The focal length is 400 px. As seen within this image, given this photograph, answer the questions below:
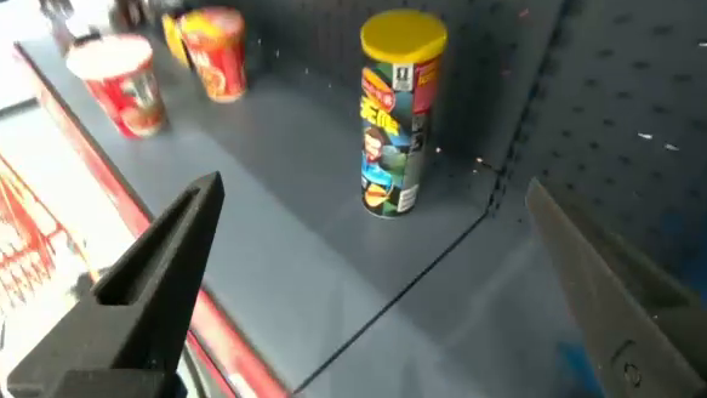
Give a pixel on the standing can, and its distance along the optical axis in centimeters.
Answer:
(393, 114), 36.3 centimeters

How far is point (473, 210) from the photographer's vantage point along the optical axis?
0.482 meters

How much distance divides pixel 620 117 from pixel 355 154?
30.4 cm

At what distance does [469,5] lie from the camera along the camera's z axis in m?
0.356

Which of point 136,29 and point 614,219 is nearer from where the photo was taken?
point 614,219

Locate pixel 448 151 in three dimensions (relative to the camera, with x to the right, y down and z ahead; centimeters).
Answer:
(11.2, -5.6, 47.2)

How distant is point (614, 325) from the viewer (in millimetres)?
83

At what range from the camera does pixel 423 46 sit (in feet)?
1.055

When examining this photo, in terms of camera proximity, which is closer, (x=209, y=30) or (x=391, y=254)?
(x=391, y=254)

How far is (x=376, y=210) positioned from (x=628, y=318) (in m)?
0.387

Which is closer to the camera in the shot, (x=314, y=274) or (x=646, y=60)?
(x=646, y=60)

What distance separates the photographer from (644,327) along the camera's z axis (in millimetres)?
74

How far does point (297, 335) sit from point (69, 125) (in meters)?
0.507

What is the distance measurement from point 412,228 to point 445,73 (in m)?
0.173

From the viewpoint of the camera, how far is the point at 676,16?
258 millimetres

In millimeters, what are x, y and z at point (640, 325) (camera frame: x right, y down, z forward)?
(54, 24, 74)

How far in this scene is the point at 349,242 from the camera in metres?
0.444

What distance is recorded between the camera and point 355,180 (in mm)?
506
